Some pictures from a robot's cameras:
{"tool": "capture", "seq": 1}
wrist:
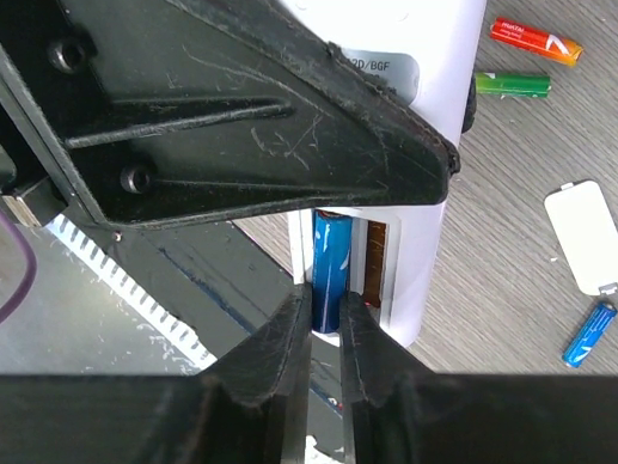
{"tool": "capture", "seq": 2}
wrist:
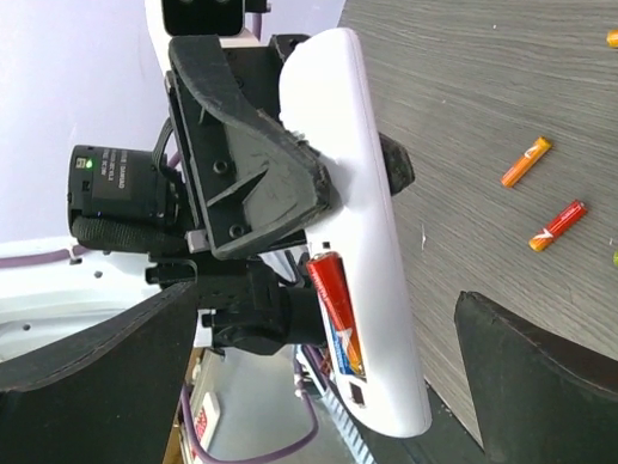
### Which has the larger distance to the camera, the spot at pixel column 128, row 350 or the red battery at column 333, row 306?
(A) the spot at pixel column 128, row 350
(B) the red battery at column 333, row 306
(B)

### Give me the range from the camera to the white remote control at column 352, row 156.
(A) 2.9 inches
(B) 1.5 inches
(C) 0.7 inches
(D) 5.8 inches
(D)

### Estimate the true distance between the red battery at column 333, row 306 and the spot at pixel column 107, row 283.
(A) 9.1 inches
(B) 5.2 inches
(A)

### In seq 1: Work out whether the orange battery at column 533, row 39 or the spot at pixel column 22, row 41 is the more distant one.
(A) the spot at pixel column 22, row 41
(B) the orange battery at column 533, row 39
(B)

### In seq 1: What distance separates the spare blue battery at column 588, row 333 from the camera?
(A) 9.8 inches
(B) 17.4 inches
(A)

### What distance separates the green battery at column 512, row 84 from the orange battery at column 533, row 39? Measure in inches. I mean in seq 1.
0.8 inches

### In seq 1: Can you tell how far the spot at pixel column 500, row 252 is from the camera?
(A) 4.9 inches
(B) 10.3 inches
(B)

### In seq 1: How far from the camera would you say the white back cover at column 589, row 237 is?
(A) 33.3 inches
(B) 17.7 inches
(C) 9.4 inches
(C)

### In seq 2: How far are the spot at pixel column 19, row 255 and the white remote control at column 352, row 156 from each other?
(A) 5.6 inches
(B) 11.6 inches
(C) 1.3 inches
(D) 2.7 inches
(B)

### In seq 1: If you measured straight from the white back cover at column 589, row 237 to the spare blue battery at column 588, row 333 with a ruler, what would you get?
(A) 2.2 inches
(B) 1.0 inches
(A)

